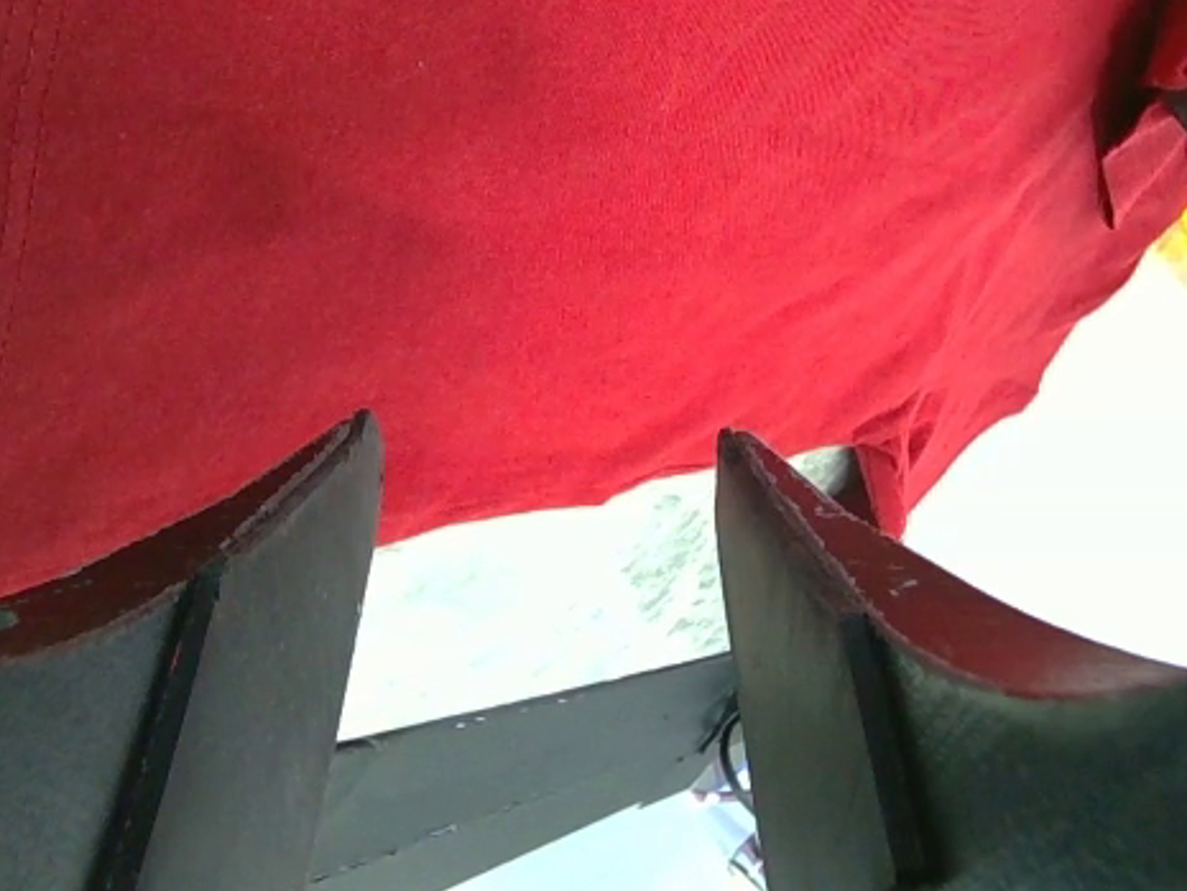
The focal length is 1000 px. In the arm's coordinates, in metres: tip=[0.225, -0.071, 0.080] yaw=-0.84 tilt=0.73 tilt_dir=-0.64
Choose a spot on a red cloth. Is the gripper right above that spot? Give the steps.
Red cloth: pixel (575, 93)
Going straight down, the gripper lands at: (312, 226)
Gap right in the picture ~ 0.063 m
Gap up in the picture ~ 0.006 m
Picture right, in the arm's axes = (cos(yaw), sin(yaw)) = (cos(-0.84), sin(-0.84)) = (0.667, -0.745)
Picture up, in the arm's axes = (-sin(yaw), cos(yaw)) = (0.745, 0.667)
Move = gap right * picture right + gap up * picture up = 0.063 * (0.667, -0.745) + 0.006 * (0.745, 0.667) = (0.046, -0.043) m
Target = tip + move = (0.225, -0.071) + (0.046, -0.043) = (0.271, -0.114) m
Length of the move = sqrt(0.046**2 + (-0.043)**2) = 0.063 m
Lined up (within 0.02 m)? 0.063 >= 0.02, so no
